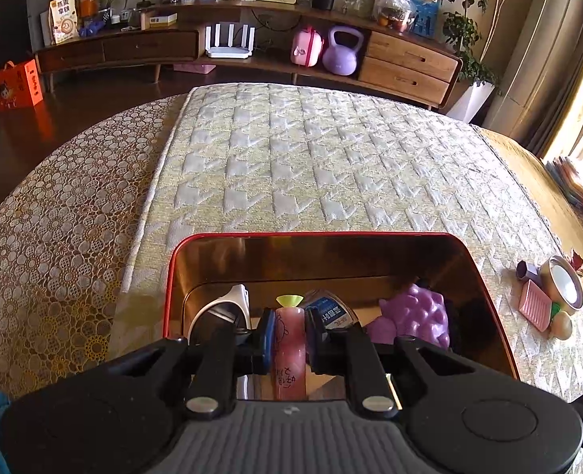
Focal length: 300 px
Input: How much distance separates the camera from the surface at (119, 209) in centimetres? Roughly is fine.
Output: 24 cm
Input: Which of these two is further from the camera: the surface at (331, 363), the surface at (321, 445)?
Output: the surface at (331, 363)
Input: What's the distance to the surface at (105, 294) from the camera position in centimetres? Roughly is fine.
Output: 19 cm
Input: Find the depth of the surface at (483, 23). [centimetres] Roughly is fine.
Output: 110 cm
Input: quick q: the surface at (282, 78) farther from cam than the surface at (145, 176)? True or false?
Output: true
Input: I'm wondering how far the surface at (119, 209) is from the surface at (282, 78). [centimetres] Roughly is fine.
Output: 154 cm
